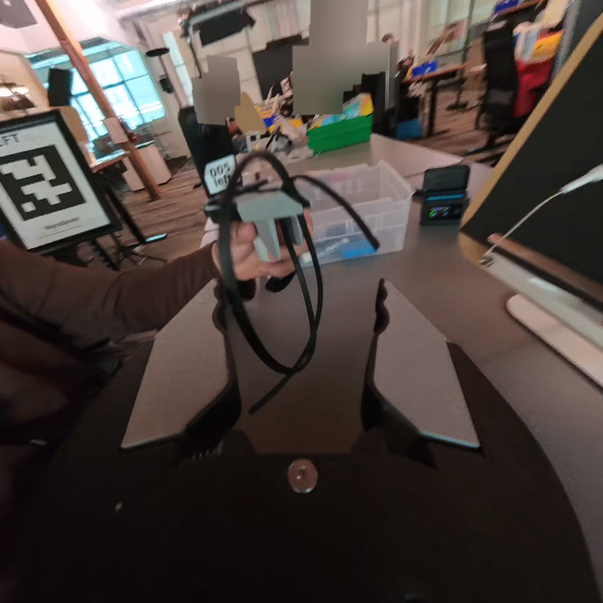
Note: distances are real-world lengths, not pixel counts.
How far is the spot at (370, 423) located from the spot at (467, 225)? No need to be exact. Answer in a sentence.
That's roughly 11 in.
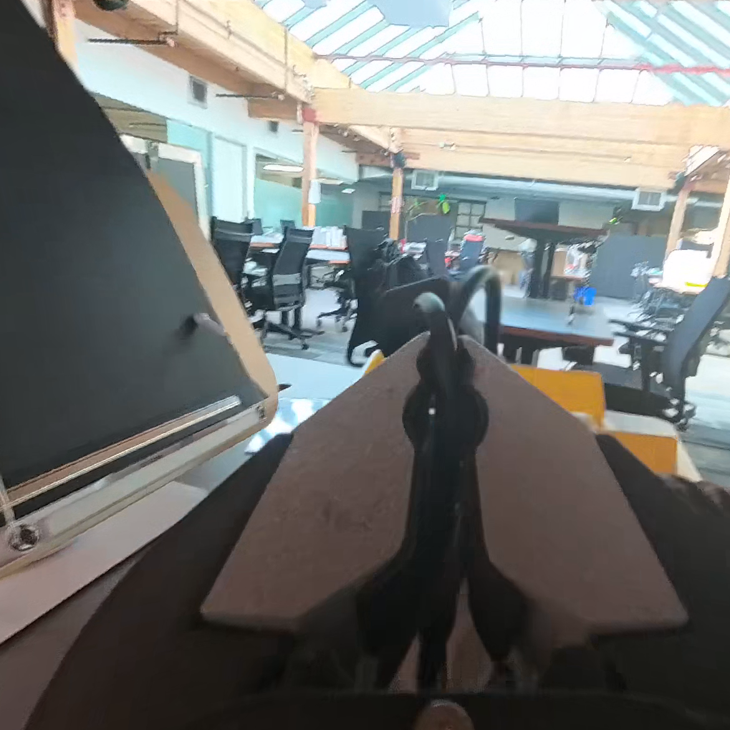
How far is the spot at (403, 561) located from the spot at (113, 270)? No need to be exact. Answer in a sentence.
That's roughly 14 in.
